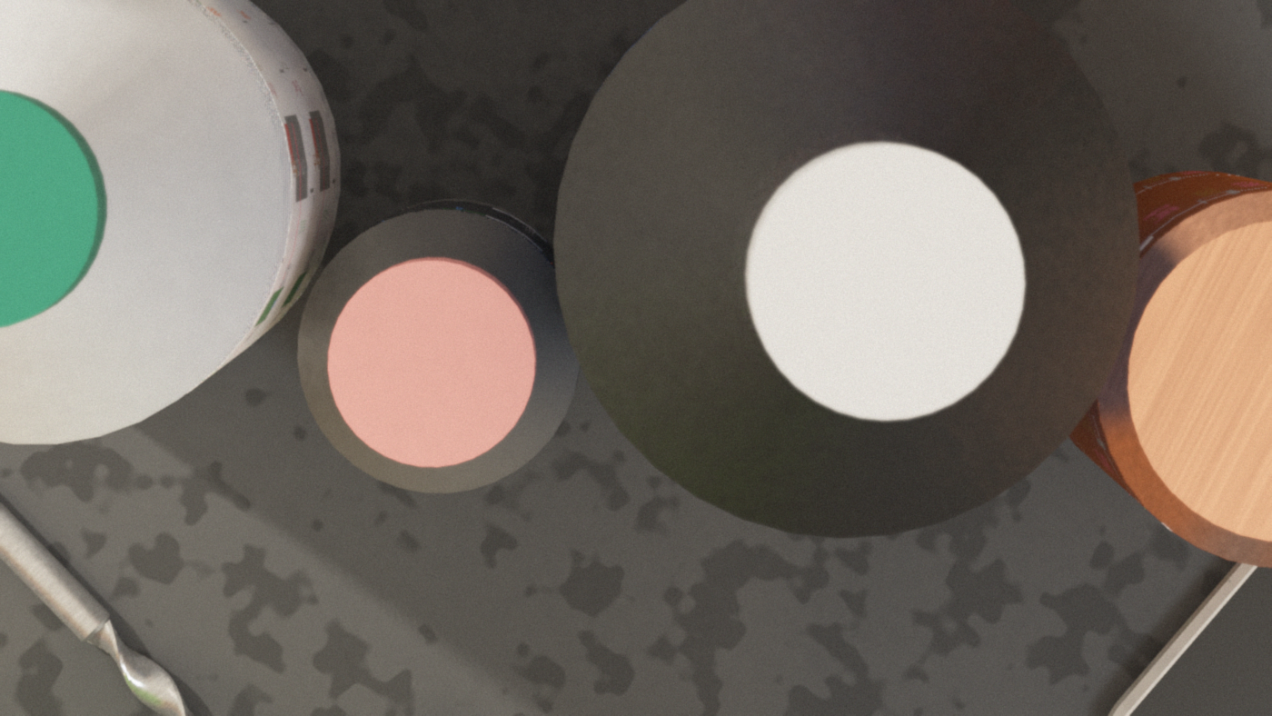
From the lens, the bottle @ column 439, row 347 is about 808 mm away.
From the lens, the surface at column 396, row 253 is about 826 mm away.
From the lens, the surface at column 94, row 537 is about 911 mm away.
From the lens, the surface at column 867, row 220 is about 607 mm away.
